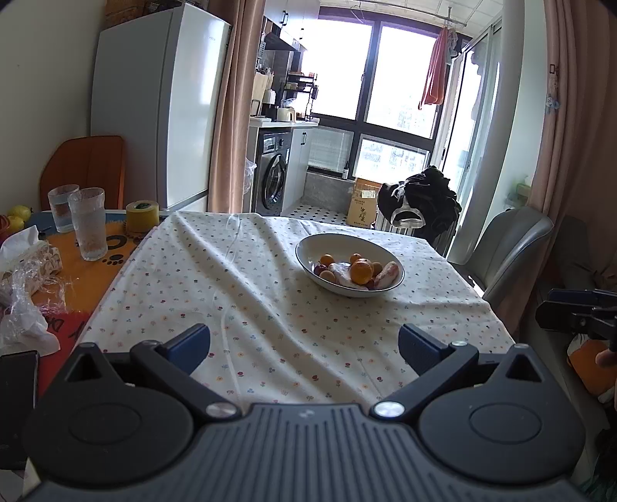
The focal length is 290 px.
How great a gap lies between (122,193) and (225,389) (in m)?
1.005

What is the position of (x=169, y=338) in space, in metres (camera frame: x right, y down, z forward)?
(-0.175, 0.104, 0.332)

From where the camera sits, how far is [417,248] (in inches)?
28.31

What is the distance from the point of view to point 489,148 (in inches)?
46.55

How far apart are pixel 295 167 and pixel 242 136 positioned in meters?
1.266

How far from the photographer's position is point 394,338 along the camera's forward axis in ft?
1.329

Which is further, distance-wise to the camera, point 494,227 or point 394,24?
point 394,24

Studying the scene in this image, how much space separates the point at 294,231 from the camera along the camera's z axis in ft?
2.250

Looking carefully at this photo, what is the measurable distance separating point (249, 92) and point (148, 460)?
153.6 centimetres

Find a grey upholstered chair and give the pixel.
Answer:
[513,247]

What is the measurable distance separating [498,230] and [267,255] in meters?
1.241

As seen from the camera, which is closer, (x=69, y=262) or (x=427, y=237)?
(x=69, y=262)

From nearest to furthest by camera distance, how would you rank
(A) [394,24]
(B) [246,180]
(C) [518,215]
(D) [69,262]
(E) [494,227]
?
(D) [69,262] < (C) [518,215] < (E) [494,227] < (B) [246,180] < (A) [394,24]

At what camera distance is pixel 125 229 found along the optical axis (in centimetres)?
56.4

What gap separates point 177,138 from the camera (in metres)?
1.001

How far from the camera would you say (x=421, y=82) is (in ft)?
7.577

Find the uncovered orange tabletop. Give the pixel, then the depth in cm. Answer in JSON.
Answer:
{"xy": [77, 278], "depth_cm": 38.3}

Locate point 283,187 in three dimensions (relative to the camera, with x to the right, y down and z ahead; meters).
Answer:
(-0.184, -0.588, 2.354)

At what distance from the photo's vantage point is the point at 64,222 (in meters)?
0.483
